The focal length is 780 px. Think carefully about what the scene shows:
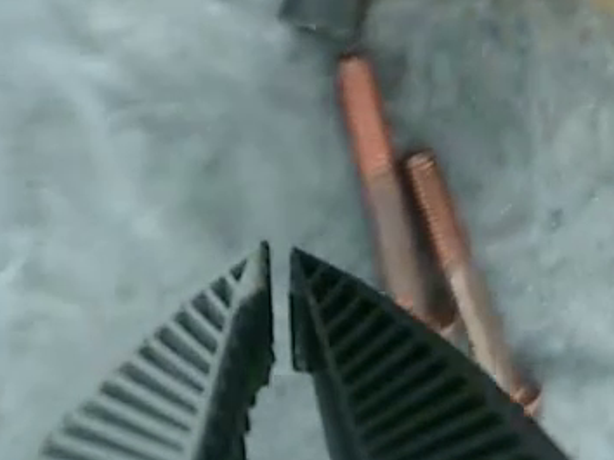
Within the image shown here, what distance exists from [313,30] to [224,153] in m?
0.033

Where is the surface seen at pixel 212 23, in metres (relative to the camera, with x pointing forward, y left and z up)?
(0.167, 0.020, 0.044)

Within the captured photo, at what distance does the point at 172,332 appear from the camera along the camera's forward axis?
10.9 centimetres

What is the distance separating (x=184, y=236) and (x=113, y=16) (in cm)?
5.0

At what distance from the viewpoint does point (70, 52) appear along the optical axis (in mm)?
166

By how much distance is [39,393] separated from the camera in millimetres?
183

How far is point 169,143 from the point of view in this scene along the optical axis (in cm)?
17.2

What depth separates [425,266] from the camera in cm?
18.1

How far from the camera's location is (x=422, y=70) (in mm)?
172

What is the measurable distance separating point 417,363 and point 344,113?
8.4cm

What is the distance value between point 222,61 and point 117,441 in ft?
0.321

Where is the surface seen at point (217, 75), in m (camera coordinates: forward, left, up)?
(0.169, 0.019, 0.033)

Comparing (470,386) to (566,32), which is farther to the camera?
(566,32)

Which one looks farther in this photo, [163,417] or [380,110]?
[380,110]

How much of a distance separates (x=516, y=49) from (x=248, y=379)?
10.2 centimetres

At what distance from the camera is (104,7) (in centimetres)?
16.4

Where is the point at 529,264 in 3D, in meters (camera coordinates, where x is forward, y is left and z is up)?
(0.184, -0.053, -0.008)

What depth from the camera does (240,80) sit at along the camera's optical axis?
0.170 metres

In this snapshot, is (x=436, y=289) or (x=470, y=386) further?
(x=436, y=289)

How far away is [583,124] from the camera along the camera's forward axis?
0.581 ft
